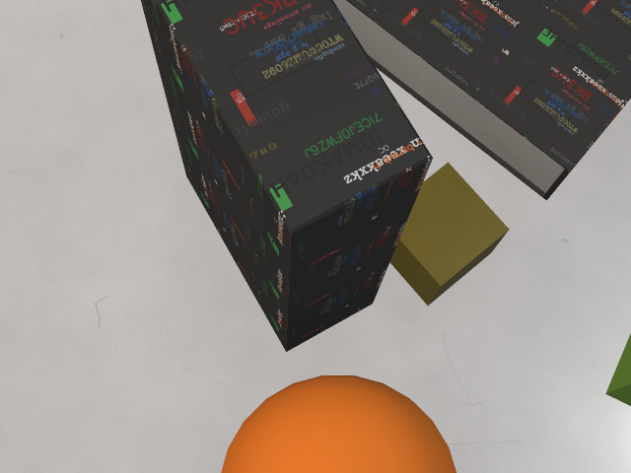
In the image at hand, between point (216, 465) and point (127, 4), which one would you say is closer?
point (216, 465)

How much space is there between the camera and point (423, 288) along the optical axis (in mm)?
399

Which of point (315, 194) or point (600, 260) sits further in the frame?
point (600, 260)

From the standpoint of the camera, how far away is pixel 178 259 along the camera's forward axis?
0.41 meters

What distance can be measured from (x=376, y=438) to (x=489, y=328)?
0.10 m

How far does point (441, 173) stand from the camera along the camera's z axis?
0.39 m

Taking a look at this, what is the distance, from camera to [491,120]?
1.335 ft

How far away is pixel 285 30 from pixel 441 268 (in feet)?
0.49

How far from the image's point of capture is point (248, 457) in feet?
1.08

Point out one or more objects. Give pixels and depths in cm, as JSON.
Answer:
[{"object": "box", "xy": [290, 150], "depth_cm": 24.7}]

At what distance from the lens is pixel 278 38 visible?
0.26m

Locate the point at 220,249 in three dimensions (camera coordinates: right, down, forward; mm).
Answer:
(-38, 5, 414)

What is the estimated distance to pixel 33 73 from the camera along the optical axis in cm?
43.2

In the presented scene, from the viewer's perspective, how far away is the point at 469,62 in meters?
0.40

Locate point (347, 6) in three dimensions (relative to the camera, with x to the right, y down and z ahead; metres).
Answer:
(0.013, -0.093, 0.416)

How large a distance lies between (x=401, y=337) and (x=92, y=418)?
0.12m

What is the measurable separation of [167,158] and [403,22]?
11.1 centimetres

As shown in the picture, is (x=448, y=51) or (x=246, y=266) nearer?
(x=246, y=266)
